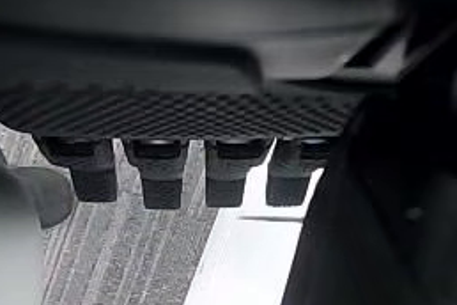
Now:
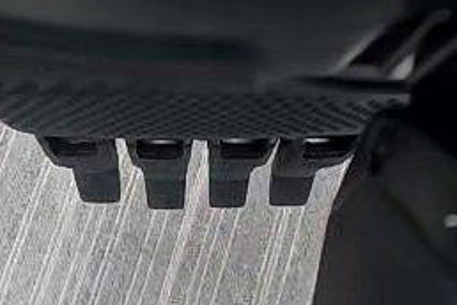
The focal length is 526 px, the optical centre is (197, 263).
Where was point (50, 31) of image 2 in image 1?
on the gripper
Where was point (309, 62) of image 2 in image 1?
on the gripper
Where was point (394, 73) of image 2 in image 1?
on the gripper
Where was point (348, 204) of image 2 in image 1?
on the gripper
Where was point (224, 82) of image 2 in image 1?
on the gripper
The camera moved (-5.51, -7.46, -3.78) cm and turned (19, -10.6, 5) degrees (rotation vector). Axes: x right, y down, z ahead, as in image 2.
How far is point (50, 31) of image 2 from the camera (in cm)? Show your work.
Same point in image 1: it moves with the camera, so can't triangulate
Estimated depth ~ 5.0 cm
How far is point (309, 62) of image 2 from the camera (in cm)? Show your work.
Same point in image 1: it moves with the camera, so can't triangulate
Estimated depth ~ 5.3 cm
